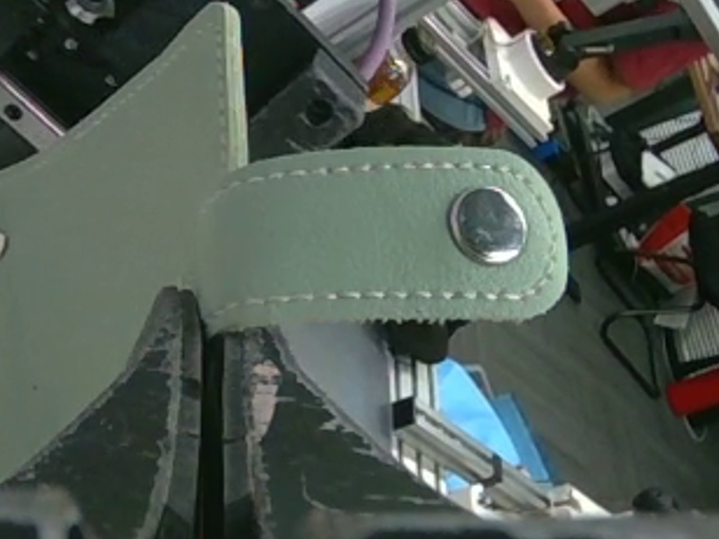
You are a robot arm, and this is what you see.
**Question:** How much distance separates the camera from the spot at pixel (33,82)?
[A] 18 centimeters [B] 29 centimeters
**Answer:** B

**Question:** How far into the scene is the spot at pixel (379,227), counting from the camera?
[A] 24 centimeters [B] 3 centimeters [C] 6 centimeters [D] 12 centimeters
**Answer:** D

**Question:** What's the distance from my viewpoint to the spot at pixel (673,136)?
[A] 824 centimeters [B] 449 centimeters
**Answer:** B

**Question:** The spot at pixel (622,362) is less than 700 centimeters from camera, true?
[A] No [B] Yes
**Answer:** B

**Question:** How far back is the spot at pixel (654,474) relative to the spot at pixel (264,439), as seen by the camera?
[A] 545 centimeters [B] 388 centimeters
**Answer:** B

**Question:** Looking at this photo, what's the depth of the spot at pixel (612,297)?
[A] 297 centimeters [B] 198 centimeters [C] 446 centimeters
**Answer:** C

